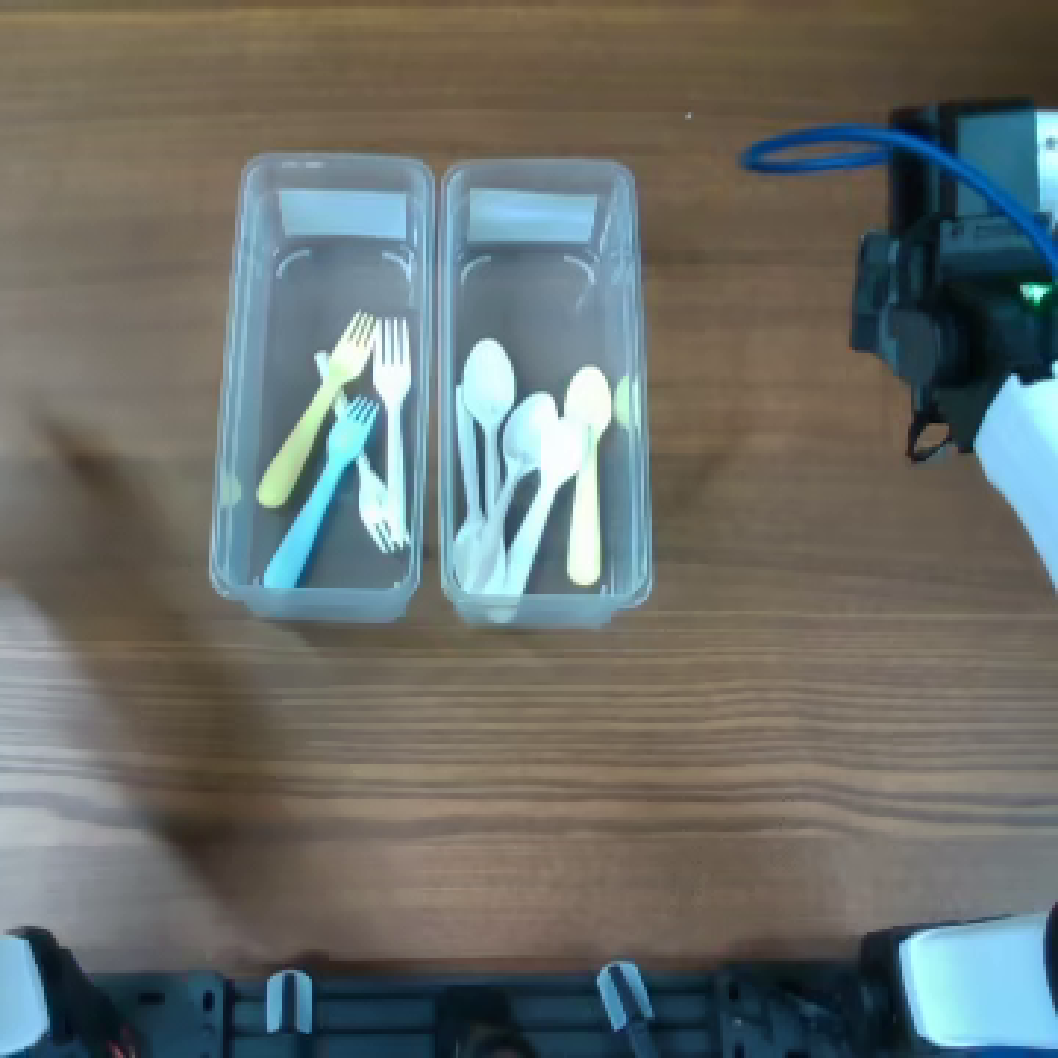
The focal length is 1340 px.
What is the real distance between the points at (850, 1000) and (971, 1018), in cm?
11.1
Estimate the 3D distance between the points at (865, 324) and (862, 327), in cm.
0.2
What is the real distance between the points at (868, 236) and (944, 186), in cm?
15.2
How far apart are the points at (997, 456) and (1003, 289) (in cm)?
6.7
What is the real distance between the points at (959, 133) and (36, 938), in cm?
58.9
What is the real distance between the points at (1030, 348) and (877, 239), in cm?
23.5
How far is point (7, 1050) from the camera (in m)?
0.65
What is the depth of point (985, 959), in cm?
59.9
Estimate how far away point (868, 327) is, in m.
0.75
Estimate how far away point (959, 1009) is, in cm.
63.2
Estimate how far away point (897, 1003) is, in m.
0.69
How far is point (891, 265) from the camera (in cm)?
71.3
